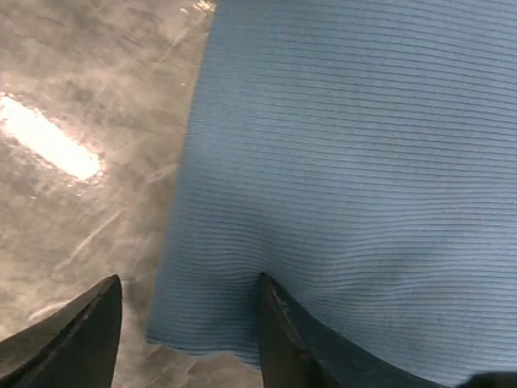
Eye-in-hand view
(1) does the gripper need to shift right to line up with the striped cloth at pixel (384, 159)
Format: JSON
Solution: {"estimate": true}
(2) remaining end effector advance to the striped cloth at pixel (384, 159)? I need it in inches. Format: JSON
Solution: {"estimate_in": 1.2}
